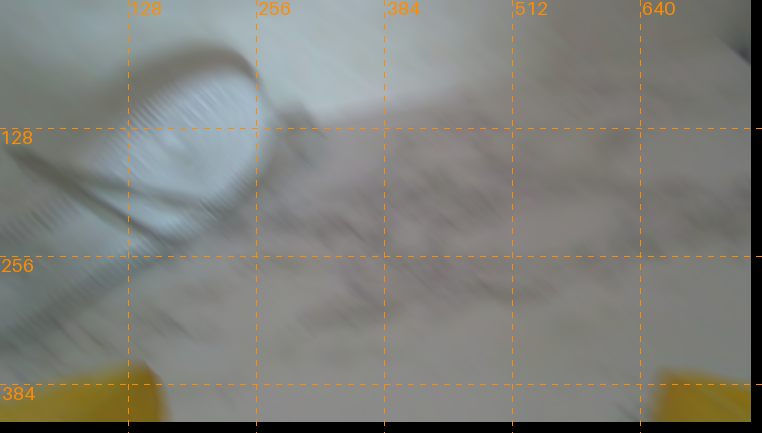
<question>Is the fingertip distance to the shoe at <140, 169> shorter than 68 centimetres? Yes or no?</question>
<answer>yes</answer>
